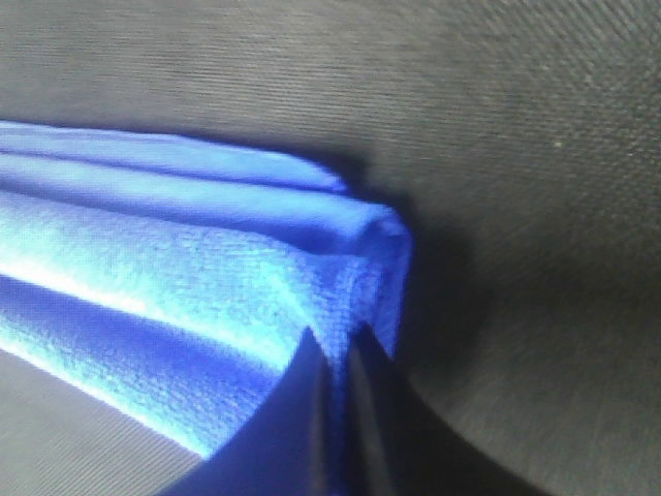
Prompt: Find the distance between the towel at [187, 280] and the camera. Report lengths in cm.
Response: The distance between the camera and the towel at [187, 280] comes out to 14.8 centimetres.

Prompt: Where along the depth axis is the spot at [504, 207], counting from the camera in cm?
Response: The spot at [504, 207] lies at roughly 12.9 centimetres from the camera.

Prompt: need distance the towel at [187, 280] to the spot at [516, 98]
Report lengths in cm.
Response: Going straight from the towel at [187, 280] to the spot at [516, 98] covers 9.9 centimetres.

